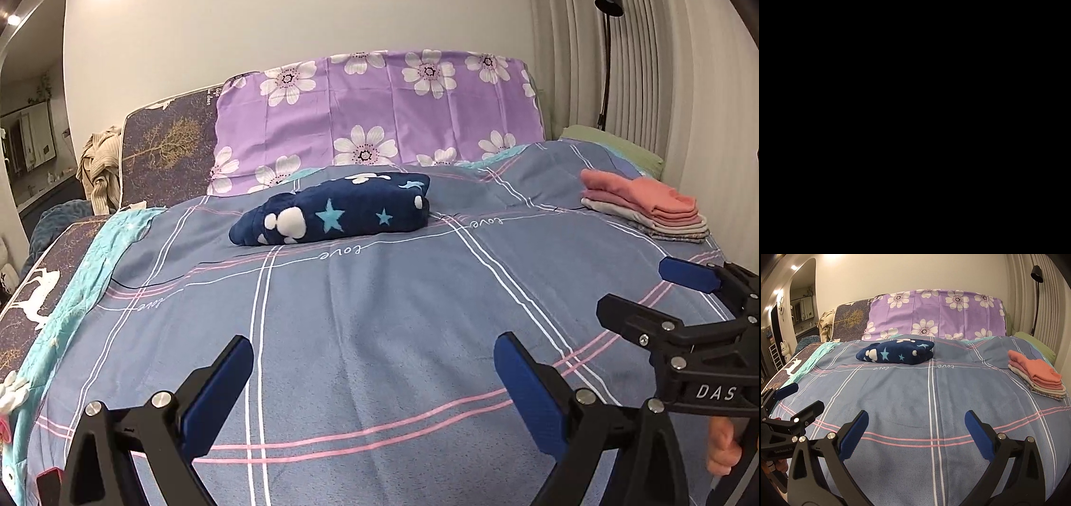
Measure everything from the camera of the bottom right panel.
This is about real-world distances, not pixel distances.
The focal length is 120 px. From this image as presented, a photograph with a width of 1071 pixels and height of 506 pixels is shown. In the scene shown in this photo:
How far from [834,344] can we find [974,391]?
3.188 ft

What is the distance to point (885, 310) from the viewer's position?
1.045m

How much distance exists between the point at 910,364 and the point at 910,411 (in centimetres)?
24.0

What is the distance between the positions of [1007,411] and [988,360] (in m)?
0.437

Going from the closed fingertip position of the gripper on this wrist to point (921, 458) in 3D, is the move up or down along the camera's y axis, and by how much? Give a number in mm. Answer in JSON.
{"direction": "down", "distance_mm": 111}

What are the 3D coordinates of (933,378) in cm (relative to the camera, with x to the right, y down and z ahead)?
(5.5, 0.4, 37.7)

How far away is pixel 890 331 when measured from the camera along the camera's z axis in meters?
1.036

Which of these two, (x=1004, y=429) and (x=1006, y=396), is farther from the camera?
(x=1006, y=396)

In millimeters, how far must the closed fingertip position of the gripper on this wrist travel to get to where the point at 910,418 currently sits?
143

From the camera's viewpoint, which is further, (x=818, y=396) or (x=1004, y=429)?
(x=818, y=396)

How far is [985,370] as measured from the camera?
0.405 meters

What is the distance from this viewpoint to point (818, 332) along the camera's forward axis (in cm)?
113.9

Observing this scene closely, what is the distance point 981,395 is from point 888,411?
9.82 inches

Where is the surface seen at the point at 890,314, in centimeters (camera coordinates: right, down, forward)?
(-25.5, -61.0, 103.9)

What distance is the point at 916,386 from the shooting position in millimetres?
351

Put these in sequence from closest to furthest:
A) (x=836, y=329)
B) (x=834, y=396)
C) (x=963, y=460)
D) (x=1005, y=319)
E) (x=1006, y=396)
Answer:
(x=963, y=460), (x=1006, y=396), (x=834, y=396), (x=1005, y=319), (x=836, y=329)

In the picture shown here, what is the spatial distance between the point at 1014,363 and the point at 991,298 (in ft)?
3.229

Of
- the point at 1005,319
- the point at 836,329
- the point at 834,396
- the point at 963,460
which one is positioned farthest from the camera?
the point at 836,329

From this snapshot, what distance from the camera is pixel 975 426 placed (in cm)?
8.9

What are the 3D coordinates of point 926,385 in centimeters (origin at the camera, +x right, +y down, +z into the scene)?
(3.1, 2.6, 35.0)

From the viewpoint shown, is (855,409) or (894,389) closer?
(855,409)

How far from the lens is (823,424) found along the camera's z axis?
0.754 ft

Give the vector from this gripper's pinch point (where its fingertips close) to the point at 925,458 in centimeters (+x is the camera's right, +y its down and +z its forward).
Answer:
(1.5, 11.2, 5.1)

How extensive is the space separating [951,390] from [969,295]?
1146 mm

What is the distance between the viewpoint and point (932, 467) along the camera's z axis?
0.165 metres

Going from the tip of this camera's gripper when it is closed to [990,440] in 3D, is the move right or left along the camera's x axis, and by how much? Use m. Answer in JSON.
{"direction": "right", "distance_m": 0.051}

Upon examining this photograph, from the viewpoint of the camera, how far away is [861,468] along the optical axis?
0.156 meters
